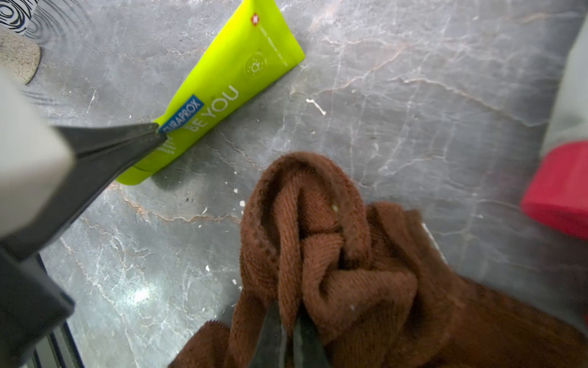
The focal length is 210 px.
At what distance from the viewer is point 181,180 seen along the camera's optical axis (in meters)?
0.15

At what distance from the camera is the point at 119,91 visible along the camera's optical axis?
0.678 feet

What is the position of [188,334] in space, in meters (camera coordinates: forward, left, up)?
(0.130, 0.063, -0.089)

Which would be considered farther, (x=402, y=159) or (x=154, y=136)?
(x=154, y=136)

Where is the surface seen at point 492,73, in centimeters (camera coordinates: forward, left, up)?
(8.9, -8.8, 4.4)

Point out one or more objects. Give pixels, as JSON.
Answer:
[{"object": "brown cloth", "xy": [318, 255]}]

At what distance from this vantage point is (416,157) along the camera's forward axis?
95mm

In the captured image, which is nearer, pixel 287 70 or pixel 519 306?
pixel 519 306

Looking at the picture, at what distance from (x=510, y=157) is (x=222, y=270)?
15.0 cm

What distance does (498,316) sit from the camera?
0.235 feet

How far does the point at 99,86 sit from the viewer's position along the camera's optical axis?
0.736 feet

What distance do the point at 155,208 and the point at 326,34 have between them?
166 millimetres

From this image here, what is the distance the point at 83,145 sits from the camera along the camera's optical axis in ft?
0.30

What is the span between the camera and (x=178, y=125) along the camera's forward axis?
0.12m

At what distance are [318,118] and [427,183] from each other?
63mm

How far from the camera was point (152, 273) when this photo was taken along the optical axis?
0.493 ft

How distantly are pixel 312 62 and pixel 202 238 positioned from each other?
0.413ft
